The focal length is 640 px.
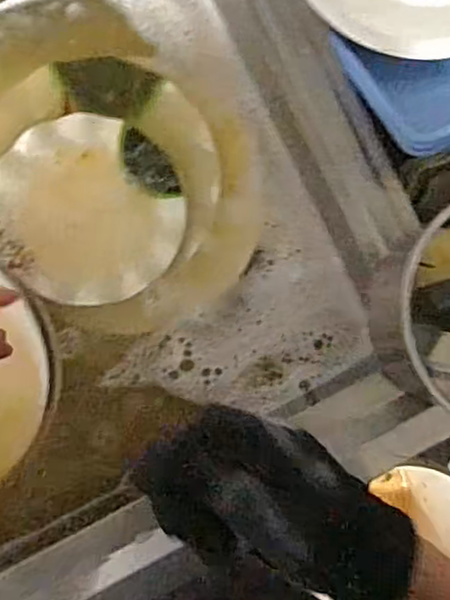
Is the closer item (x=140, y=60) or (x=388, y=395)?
(x=388, y=395)

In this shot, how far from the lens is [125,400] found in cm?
56.7

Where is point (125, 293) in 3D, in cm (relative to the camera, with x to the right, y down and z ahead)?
(-8.6, -0.6, 57.3)

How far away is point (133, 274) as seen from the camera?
574 mm

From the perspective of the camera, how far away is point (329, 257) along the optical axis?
1.877 ft

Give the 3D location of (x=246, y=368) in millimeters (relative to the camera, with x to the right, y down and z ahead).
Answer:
(19, 61, 577)

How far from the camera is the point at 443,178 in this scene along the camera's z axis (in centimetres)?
51.1

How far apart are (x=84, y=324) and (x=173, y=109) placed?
0.670ft

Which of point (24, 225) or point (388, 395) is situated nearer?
point (388, 395)

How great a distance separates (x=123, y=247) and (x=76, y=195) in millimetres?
59

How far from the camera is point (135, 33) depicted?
1.888 feet

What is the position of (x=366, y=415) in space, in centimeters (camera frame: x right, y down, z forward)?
(10.9, 8.9, 48.9)

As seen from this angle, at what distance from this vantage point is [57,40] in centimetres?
57.5

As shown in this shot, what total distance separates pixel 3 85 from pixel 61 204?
11.5 centimetres

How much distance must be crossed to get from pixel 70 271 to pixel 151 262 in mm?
69

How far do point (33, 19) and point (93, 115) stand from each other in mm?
96

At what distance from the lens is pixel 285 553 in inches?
18.30

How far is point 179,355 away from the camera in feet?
1.876

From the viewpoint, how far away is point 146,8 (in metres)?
0.573

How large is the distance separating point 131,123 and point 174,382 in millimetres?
230

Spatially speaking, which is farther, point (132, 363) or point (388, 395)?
point (132, 363)
